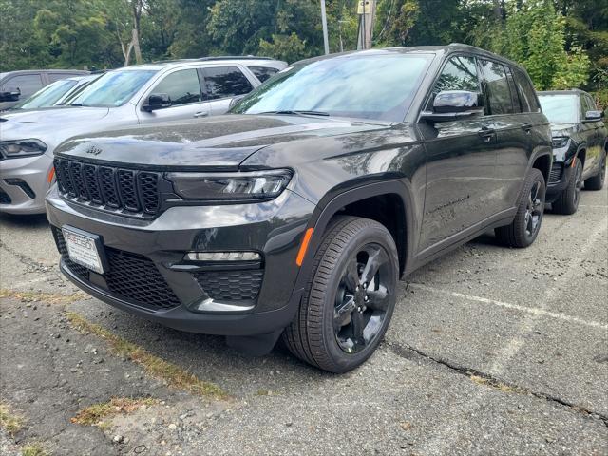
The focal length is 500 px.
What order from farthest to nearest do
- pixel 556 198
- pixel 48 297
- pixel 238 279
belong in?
pixel 556 198 → pixel 48 297 → pixel 238 279

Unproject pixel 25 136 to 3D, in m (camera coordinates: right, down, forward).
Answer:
(-2.90, -0.95, 5.15)

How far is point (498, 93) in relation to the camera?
428cm

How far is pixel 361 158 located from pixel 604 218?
16.4ft

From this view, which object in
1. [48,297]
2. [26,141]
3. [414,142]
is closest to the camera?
[414,142]

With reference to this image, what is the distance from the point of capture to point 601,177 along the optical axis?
8398 millimetres

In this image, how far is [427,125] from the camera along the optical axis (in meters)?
3.10

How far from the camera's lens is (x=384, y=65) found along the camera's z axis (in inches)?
136

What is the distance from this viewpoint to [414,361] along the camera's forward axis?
2779mm

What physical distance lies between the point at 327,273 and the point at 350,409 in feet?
2.13

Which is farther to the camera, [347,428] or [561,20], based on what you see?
[561,20]

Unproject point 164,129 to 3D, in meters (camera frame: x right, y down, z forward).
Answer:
(-0.73, -0.52, 2.61)

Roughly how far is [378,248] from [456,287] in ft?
4.79

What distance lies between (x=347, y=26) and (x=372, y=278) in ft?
97.2

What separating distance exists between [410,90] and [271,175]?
1.47 metres

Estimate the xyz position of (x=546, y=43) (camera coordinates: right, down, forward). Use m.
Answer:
(6.59, -5.01, 13.45)

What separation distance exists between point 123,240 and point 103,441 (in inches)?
34.0

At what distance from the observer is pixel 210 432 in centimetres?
216

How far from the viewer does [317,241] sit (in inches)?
90.4

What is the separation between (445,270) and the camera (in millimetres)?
4277

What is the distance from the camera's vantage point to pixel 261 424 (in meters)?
2.23

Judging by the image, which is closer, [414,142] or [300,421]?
[300,421]
